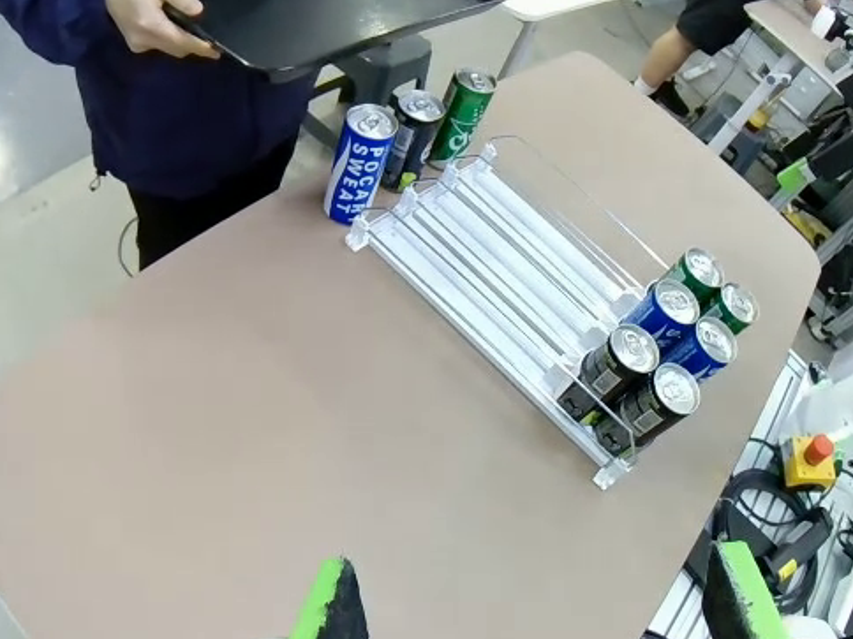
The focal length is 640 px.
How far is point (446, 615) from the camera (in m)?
0.523
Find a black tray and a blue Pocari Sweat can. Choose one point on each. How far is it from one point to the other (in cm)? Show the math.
Black tray: pixel (284, 14), depth ≈ 52.9 cm
Blue Pocari Sweat can: pixel (665, 314), depth ≈ 59.0 cm
Gap across the image ≈ 47.0 cm
Depth gap = 59.0 - 52.9 = 6.1 cm
Straight-line distance = √(gap across the image² + depth gap²) = √(47.0² + 6.1²) = 47.4 cm
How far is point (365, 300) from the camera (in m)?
0.636
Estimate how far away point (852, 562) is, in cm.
91.8
